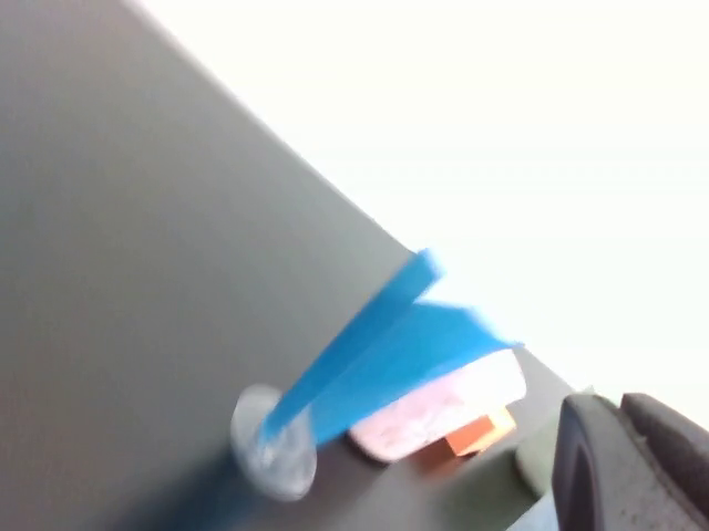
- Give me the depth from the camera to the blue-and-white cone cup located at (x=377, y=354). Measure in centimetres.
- It's 28.6 cm away.
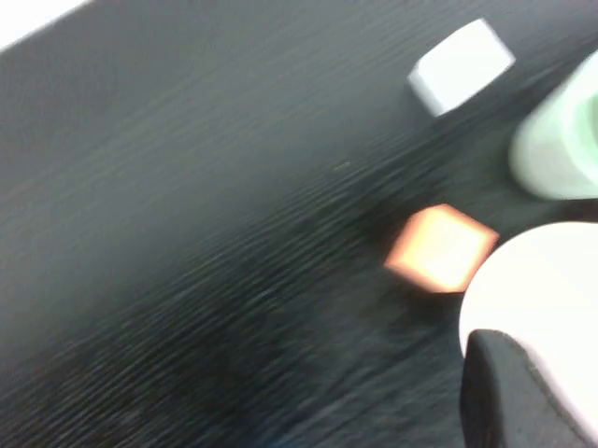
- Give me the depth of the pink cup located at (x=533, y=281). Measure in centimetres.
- It's 37.6 cm away.
